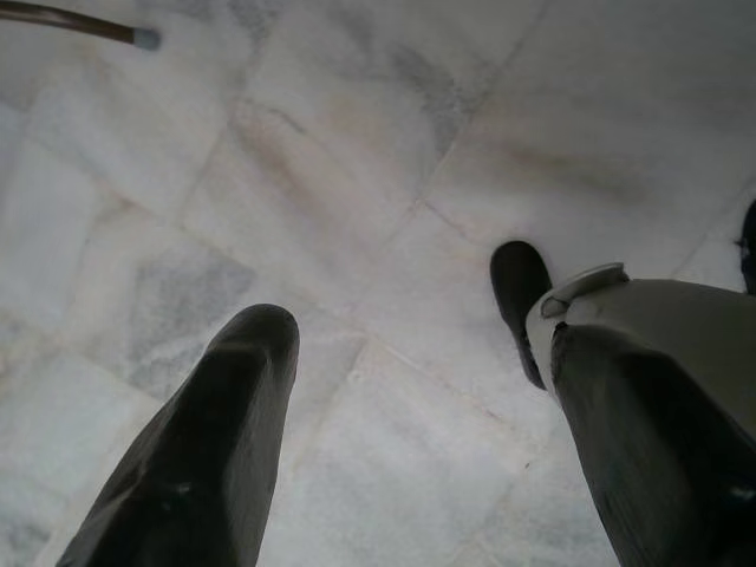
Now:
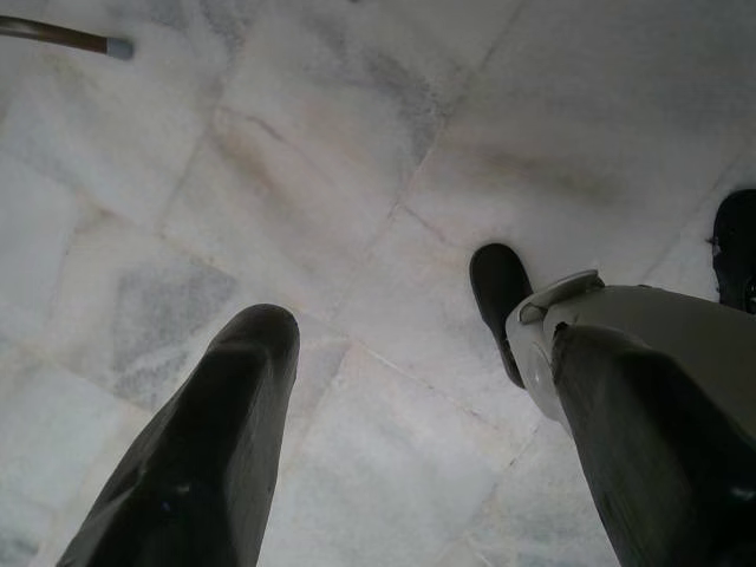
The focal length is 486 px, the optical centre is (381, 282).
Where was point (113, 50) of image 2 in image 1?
[140, 40]
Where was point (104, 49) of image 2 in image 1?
[131, 39]
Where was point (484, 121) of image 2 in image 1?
[509, 117]
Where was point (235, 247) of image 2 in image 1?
[254, 239]
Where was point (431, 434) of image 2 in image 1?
[446, 433]
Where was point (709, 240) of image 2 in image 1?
[737, 242]
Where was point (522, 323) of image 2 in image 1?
[544, 316]
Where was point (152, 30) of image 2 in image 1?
[179, 21]
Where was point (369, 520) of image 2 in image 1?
[380, 518]
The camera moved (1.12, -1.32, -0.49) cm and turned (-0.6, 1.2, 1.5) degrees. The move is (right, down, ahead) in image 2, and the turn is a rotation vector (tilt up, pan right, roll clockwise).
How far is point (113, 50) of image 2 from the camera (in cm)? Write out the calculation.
Match in image 1: (140, 40)
Lens distortion: small
Corrected for the turn = (140, 40) rotated by (0.6, -1.2, -1.5) degrees = (119, 38)
Parallax in y = 38 - 50 = -12 px
Pixels from centre = 38 - 282 = -244 px
Depth = (focal length * move down - pixels from centre * move ahead) / parallax = (486 * (-1.32) - (-244) * (-0.49)) / (-12) = (-641.52 - 119.56) / (-12) = -761.08 / (-12) = 63.4 cm
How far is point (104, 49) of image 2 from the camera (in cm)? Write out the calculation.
Match in image 1: (131, 39)
Lens distortion: small
Corrected for the turn = (131, 39) rotated by (0.6, -1.2, -1.5) degrees = (110, 37)
Parallax in y = 37 - 49 = -12 px
Pixels from centre = 37 - 282 = -245 px
Depth = (focal length * move down - pixels from centre * move ahead) / parallax = (486 * (-1.32) - (-245) * (-0.49)) / (-12) = (-641.52 - 120.05) / (-12) = -761.57 / (-12) = 63.5 cm
